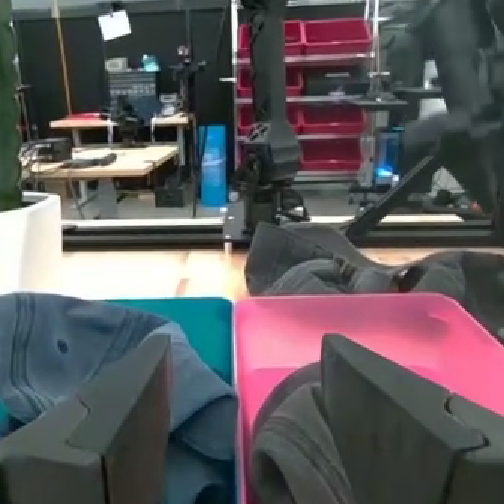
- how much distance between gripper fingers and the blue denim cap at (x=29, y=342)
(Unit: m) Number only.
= 0.22
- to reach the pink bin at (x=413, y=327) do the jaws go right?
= yep
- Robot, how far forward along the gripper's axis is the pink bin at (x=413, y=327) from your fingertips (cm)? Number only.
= 30
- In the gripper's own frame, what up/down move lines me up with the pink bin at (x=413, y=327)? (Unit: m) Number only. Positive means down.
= 0.14
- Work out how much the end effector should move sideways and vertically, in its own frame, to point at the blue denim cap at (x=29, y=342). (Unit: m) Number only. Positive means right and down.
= (-0.12, 0.09)
